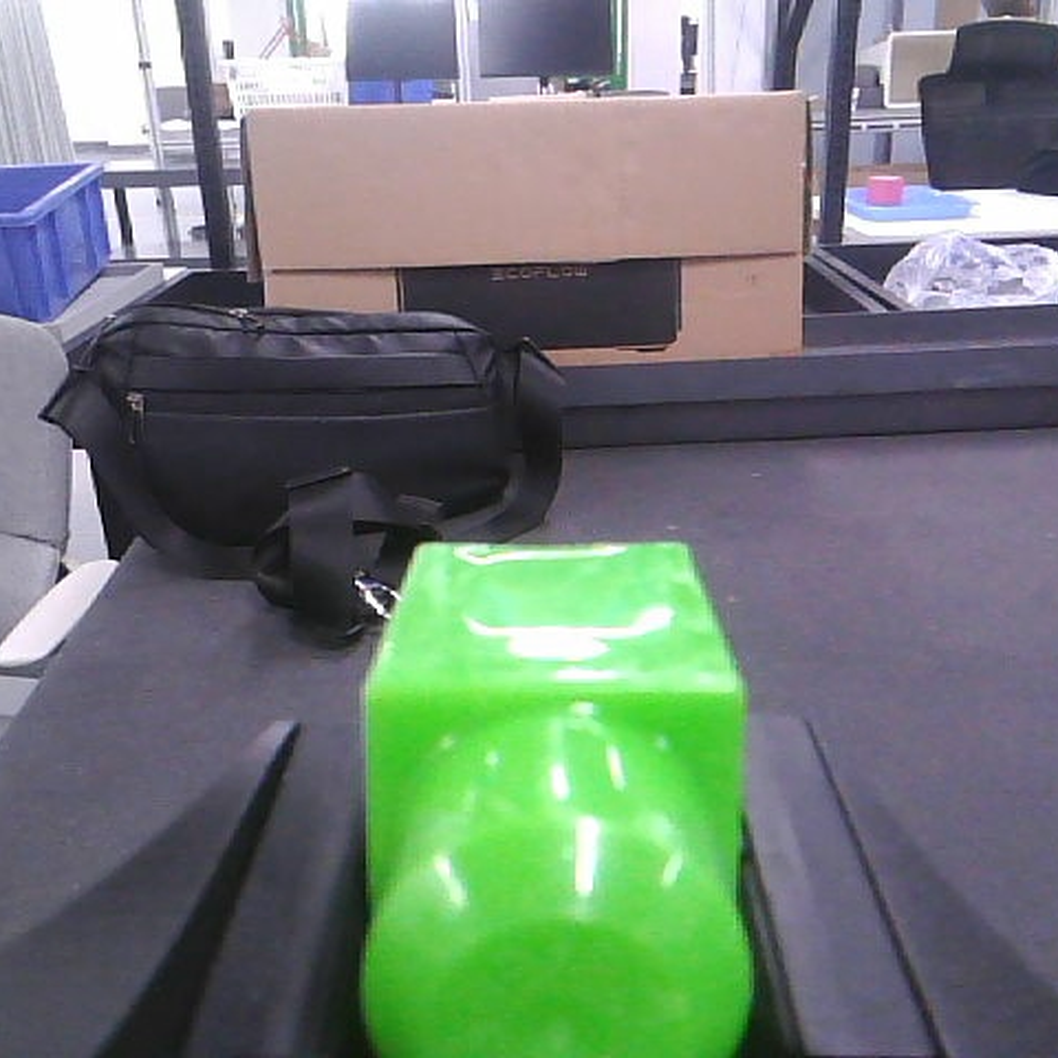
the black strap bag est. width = 324 mm
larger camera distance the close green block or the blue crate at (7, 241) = the blue crate
